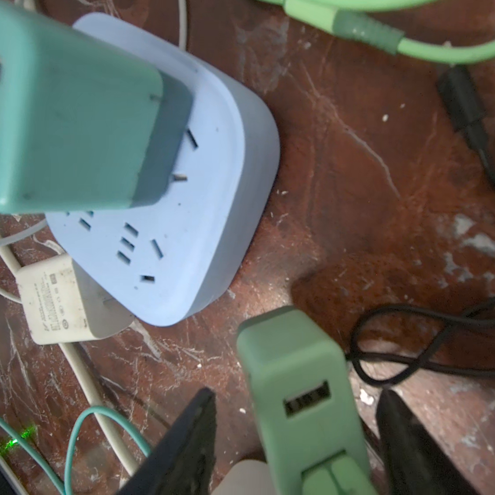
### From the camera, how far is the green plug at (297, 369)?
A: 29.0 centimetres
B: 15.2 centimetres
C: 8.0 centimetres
C

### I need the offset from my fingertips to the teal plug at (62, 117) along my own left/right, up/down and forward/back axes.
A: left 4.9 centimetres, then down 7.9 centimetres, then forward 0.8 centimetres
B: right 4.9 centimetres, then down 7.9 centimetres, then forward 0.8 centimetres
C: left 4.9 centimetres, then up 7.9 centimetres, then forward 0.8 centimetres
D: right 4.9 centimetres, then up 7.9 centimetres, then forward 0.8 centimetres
C

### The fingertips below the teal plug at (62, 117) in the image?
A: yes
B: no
A

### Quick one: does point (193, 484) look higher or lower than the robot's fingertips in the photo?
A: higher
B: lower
B

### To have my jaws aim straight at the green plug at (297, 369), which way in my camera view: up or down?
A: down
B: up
B

